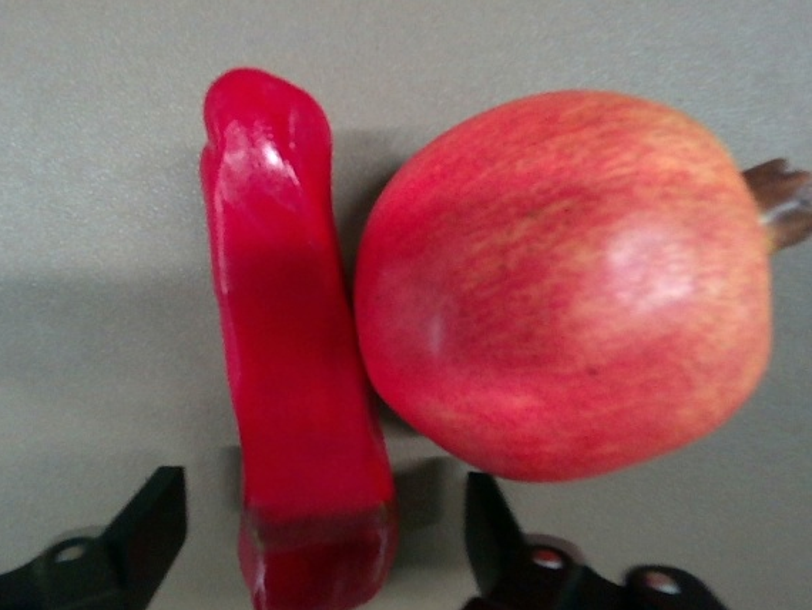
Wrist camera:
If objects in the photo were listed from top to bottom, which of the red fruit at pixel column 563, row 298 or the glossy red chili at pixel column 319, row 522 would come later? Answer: The glossy red chili.
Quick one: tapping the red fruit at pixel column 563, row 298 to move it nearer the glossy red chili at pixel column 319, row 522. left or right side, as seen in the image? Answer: Right.
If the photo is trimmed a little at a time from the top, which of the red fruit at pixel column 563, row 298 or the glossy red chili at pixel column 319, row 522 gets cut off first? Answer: The red fruit.
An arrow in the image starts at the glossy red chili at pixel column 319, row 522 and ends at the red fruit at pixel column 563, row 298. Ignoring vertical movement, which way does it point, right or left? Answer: Right.
